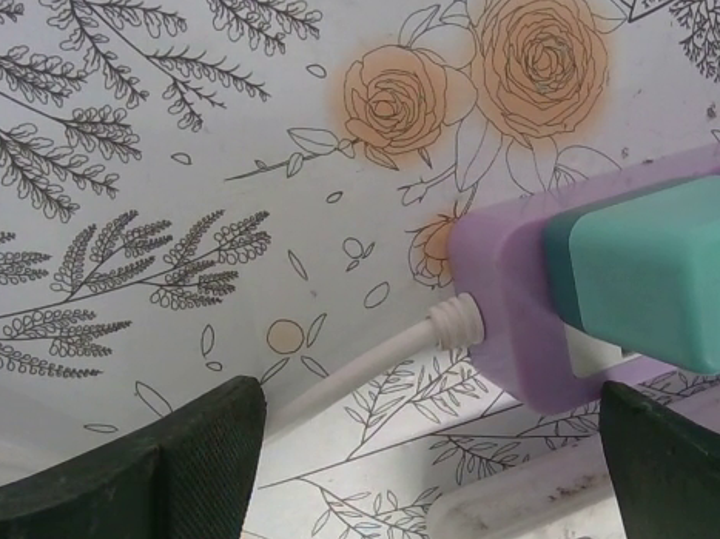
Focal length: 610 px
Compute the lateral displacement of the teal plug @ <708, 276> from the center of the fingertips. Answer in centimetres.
4.4 cm to the right to line up with the teal plug @ <708, 276>.
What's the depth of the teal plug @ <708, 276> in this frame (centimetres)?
The camera is 9.5 cm from the teal plug @ <708, 276>.
